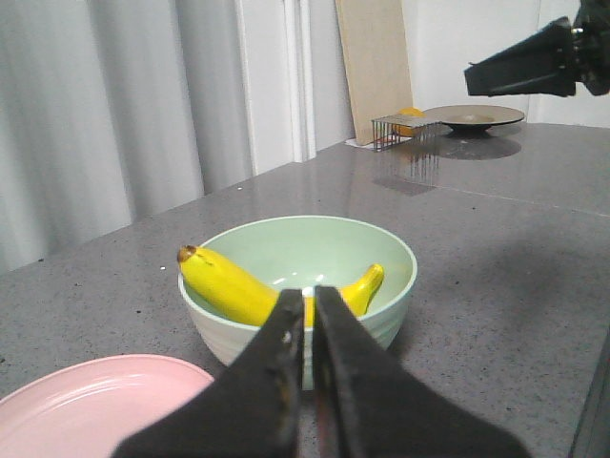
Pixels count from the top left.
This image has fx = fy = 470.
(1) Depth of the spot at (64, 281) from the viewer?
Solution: 565 millimeters.
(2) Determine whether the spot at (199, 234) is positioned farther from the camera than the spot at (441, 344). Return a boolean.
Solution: True
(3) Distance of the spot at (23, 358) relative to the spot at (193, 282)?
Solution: 198 millimeters.
